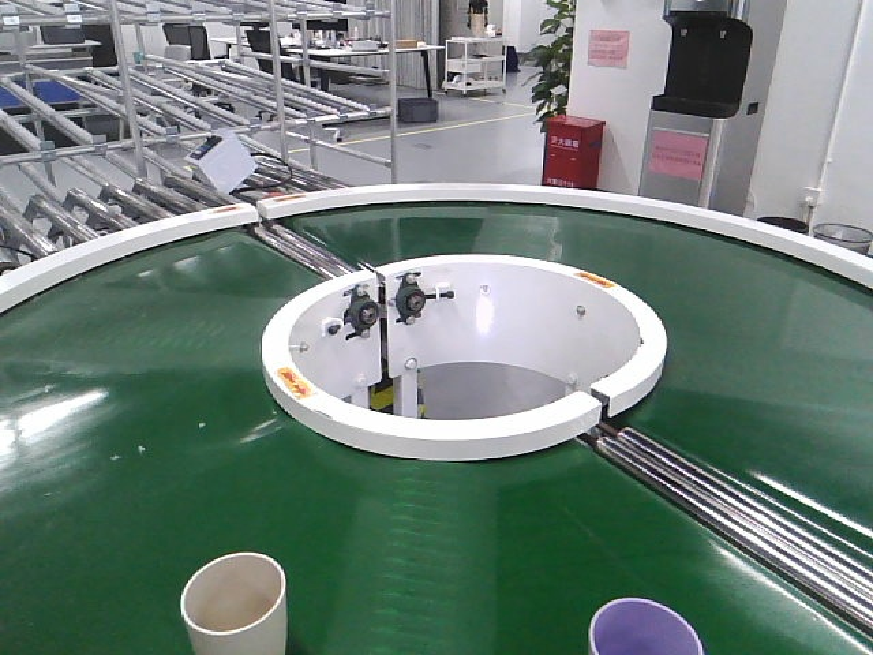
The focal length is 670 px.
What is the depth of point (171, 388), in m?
0.99
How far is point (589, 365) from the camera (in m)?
1.27
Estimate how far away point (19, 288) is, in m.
1.21
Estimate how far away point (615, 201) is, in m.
1.71
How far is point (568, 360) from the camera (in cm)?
131.1
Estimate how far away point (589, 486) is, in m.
0.79
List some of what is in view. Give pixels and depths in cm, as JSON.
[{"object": "wire mesh waste basket", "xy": [840, 231], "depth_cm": 312.0}, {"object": "black water dispenser", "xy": [703, 143], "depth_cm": 324.9}, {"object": "green circular conveyor belt", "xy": [145, 438], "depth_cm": 88.3}, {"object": "metal roller rack", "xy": [137, 119], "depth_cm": 234.3}, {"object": "steel conveyor rollers", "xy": [748, 521], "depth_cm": 75.2}, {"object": "white outer conveyor rim", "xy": [19, 276], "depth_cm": 125.6}]
